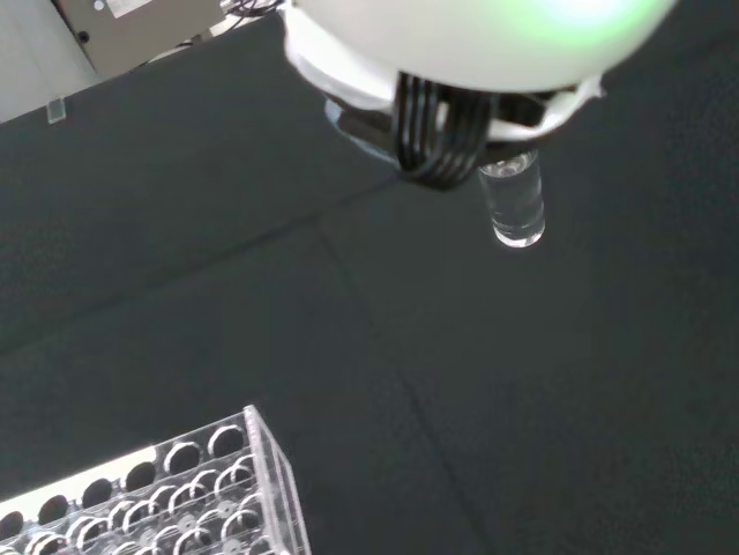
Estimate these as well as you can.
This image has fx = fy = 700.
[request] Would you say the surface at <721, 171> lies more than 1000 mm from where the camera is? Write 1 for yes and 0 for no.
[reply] 0
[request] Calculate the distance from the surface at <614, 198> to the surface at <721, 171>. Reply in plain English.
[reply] In the real scene, the surface at <614, 198> and the surface at <721, 171> are separated by 78 mm, point to point.
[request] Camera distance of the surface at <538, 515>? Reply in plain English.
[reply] The camera sees the surface at <538, 515> at a depth of 388 mm.
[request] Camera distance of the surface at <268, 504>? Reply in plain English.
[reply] The distance from the camera to the surface at <268, 504> is 341 mm.
